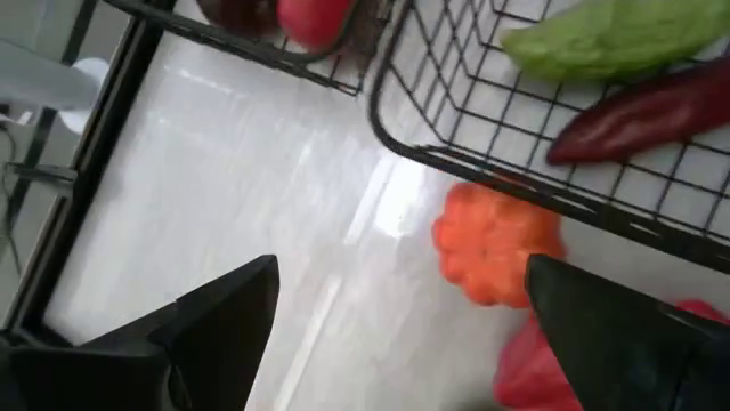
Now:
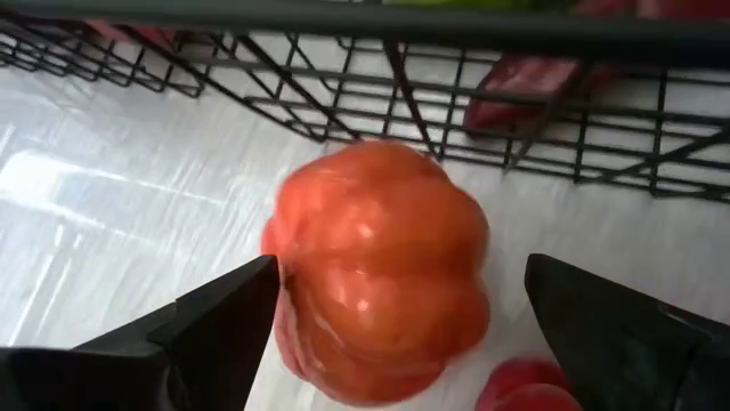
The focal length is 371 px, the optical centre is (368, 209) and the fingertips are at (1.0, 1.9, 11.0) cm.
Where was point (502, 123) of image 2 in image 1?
[572, 161]
